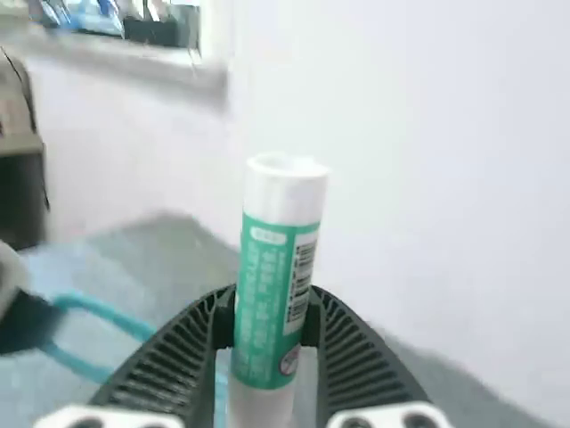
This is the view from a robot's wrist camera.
How much more depth does pixel (x=145, y=137) have than pixel (x=456, y=35) in cm? A rough figure will do. Just the number. -> 37
Is the glue stick @ (x=272, y=295) nearer the camera than pixel (x=49, y=59) is? -> Yes.
Does pixel (x=475, y=283) lie beyond 60 cm of the camera? -> No.
Report the depth value at pixel (x=254, y=404). Measure in cm. A rough figure will do. Just the number. -> 12
Can you tell how far pixel (x=379, y=251) is from the camera in cm? A rough figure will do. Just the number. -> 50
what is distance between the glue stick @ (x=272, y=295) and pixel (x=145, y=137)
Measure in cm. A rough figure will do. Just the number. -> 72
How far does the camera sit from pixel (x=46, y=119) in cm? A rough figure will do. Just the number. -> 99
Measure pixel (x=379, y=251) to pixel (x=49, y=59), straight line. Measure in cm. A rough figure will do. Just the number. -> 85
